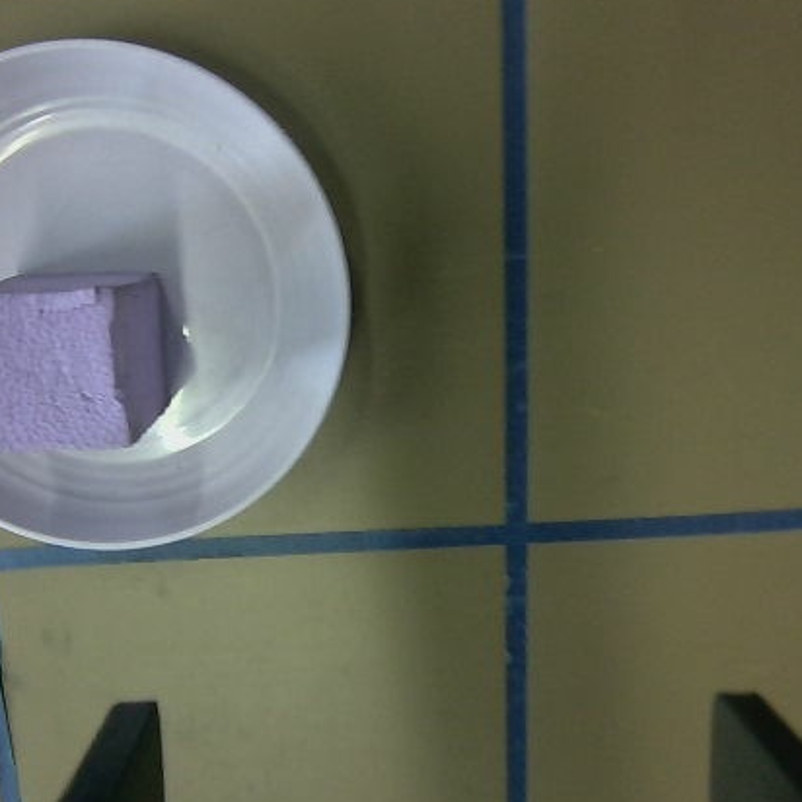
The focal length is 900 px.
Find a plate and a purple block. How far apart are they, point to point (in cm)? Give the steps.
Plate: pixel (67, 156), depth ≈ 35.9 cm
Purple block: pixel (63, 347), depth ≈ 31.4 cm
Difference across the image ≈ 7.9 cm
Depth difference = 35.9 - 31.4 = 4.5 cm
Total distance = √(difference across the image² + depth difference²) = √(7.9² + 4.5²) = 9.1 cm
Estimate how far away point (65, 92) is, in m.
0.34
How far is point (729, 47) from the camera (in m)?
0.35
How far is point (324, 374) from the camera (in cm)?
36.2
